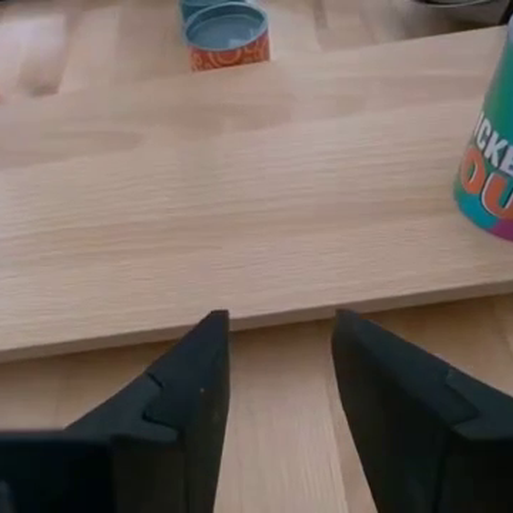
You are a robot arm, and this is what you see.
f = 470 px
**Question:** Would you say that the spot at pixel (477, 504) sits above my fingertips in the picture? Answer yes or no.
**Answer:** No

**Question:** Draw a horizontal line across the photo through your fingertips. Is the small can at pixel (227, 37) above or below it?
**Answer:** Above

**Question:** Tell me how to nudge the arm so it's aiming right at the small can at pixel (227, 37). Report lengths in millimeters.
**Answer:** left 24 and up 88

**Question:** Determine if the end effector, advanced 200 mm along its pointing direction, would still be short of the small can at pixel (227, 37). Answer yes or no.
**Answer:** Yes

